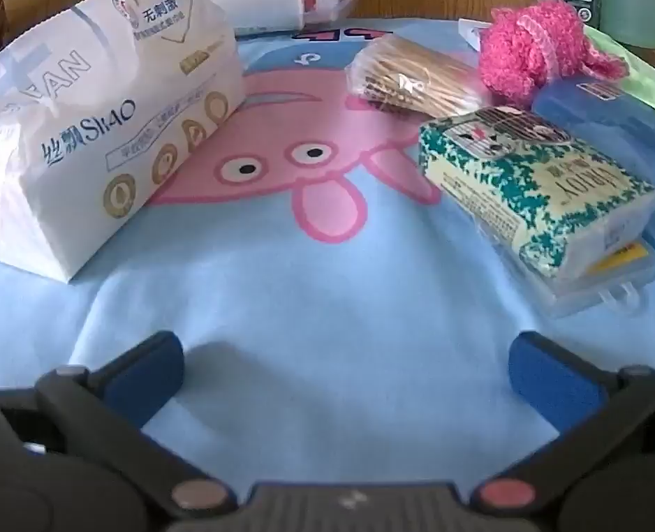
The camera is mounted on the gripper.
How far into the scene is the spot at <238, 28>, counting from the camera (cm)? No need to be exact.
33 cm
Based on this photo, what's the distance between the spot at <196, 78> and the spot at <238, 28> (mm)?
152 mm
